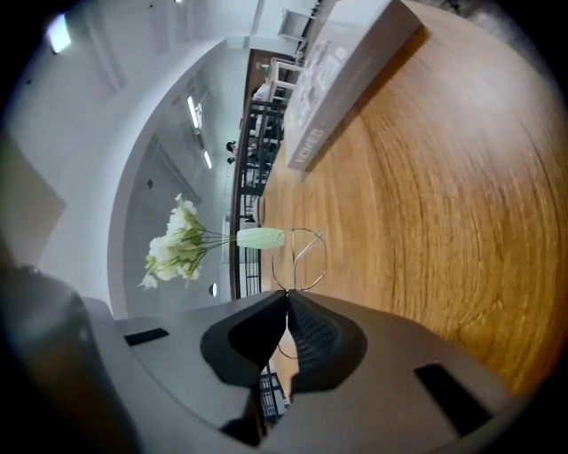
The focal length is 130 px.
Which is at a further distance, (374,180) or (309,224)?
(309,224)

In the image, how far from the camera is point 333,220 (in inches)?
6.51

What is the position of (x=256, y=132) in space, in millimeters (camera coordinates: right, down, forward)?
(-527, -1697, 2069)

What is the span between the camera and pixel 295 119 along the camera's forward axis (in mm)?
196

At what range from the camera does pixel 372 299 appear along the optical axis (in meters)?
0.101

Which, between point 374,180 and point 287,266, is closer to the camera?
point 374,180

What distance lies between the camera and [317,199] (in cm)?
20.6

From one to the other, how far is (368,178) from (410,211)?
2.04 inches

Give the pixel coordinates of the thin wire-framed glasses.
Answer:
(307, 259)

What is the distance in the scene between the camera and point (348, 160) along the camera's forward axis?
0.137m

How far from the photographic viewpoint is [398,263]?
0.082 m

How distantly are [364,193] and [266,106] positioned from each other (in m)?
1.953

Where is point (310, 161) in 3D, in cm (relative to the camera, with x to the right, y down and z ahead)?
(4.4, -11.8, 22.5)

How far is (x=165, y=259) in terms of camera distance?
18.6 cm

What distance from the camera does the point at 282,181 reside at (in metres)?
0.408

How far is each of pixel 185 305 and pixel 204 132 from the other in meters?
5.887

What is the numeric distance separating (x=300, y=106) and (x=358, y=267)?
0.249m

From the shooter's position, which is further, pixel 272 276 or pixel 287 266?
pixel 272 276
